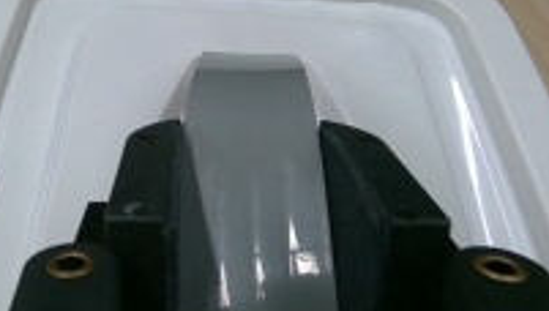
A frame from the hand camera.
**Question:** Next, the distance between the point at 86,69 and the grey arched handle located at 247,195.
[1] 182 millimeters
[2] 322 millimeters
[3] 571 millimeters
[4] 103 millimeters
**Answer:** 4

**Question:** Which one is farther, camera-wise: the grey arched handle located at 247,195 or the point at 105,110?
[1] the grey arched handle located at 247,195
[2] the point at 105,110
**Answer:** 2

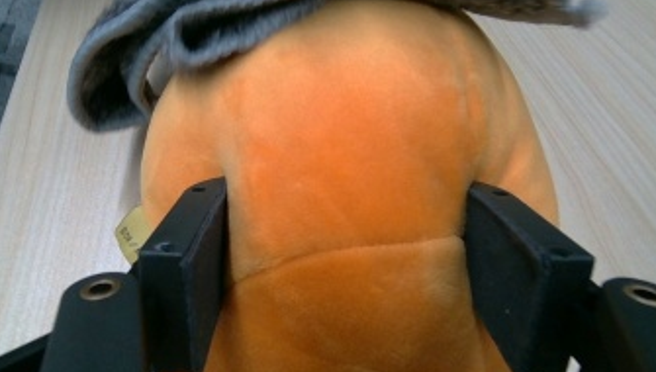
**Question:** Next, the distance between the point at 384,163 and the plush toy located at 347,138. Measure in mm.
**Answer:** 9 millimeters.

